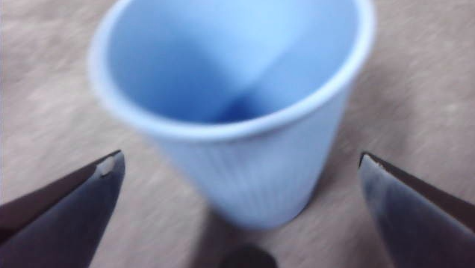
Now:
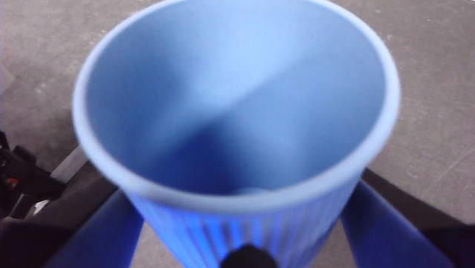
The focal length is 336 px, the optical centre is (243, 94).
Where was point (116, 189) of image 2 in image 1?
on the gripper
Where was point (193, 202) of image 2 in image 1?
moved
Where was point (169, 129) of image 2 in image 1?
moved
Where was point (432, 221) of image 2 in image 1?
on the gripper
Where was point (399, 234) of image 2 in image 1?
on the gripper
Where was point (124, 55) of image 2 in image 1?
moved
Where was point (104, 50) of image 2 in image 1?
moved
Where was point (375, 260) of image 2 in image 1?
on the gripper
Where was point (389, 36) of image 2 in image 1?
out of view
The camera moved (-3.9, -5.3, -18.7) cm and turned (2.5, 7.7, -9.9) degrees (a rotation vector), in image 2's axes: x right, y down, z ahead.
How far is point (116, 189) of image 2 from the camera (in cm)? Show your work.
Match in image 1: it moves with the camera, so can't triangulate
Estimated depth ≈ 9.7 cm
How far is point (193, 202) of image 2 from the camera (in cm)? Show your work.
Match in image 1: it moved, so can't triangulate
Estimated depth ≈ 6.0 cm
